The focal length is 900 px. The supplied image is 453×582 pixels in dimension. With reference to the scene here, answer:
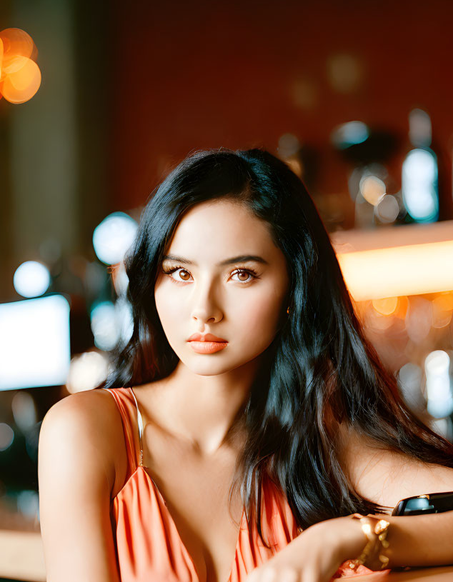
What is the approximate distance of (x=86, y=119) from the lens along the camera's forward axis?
13.2 ft

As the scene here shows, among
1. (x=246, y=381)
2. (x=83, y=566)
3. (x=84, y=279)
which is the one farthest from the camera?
(x=84, y=279)

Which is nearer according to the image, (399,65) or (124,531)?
(124,531)

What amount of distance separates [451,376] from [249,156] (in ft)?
4.90

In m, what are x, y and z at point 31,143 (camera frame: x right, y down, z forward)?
(-0.93, -0.70, 4.31)

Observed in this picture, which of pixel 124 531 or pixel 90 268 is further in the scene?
pixel 90 268

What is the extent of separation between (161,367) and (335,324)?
0.87 ft

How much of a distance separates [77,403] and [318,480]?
360mm

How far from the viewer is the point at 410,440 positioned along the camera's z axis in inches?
51.9

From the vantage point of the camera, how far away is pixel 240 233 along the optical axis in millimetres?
1179

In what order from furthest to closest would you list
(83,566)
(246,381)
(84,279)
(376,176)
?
(84,279) → (376,176) → (246,381) → (83,566)

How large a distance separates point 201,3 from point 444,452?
8.78 feet

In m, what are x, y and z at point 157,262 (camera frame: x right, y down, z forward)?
(-0.09, -0.04, 1.20)

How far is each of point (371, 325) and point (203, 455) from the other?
5.21ft

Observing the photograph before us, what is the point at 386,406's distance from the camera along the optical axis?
1353 millimetres

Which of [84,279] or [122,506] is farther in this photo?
[84,279]

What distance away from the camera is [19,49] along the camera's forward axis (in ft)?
11.9

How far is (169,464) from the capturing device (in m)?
1.23

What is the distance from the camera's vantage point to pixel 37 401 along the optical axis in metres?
3.35

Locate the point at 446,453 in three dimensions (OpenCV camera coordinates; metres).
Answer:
(0.32, 0.24, 1.32)

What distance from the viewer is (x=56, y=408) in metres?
1.17

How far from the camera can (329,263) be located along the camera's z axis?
1297mm

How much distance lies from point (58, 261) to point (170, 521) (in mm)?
2583
